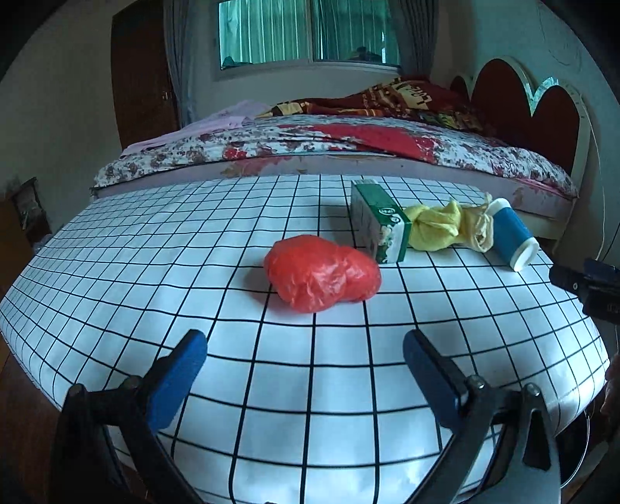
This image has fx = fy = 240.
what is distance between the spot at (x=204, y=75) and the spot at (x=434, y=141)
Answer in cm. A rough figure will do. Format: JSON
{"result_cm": 198}
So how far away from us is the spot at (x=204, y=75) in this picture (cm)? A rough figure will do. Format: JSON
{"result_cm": 141}
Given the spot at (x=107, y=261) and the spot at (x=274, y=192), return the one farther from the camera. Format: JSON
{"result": "spot at (x=274, y=192)"}
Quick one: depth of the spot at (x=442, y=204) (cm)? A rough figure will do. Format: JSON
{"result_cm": 37}
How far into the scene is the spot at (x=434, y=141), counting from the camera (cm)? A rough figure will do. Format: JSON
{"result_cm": 50}
